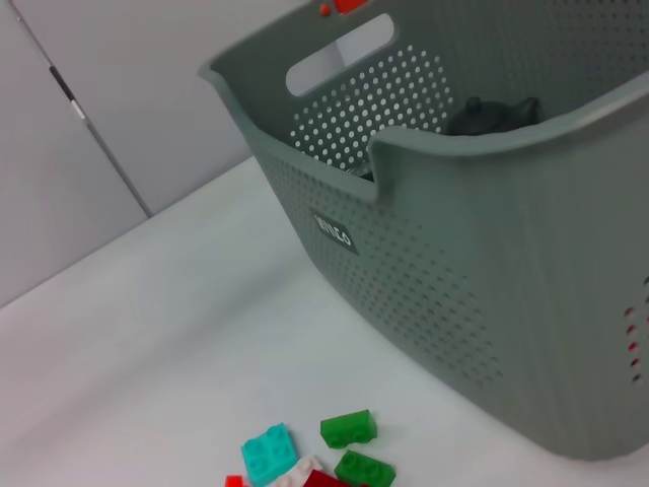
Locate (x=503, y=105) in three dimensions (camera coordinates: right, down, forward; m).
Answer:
(0.153, -0.125, 0.548)

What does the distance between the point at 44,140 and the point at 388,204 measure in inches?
22.25

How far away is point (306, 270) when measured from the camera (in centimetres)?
55.0

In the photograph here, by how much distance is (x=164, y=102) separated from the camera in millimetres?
755

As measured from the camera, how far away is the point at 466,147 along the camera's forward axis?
0.663 ft

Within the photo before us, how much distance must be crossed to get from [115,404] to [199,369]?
0.250 feet

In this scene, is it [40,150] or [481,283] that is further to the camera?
[40,150]

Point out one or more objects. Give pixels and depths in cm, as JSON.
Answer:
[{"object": "bin", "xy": [456, 255], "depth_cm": 25.8}, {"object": "teal block", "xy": [269, 450], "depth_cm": 38.8}]

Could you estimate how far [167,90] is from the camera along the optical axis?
2.463ft

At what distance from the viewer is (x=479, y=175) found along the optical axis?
0.211 metres

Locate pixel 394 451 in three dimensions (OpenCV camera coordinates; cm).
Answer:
(3.8, 12.1, 36.3)

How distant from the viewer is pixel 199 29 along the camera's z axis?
741 mm

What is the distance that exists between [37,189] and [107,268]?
12.4 cm

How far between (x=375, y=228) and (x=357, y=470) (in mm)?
142

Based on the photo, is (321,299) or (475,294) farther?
(321,299)

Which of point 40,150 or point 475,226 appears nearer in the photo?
point 475,226

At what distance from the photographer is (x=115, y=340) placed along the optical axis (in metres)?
0.585

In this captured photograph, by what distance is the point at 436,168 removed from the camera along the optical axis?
0.224m
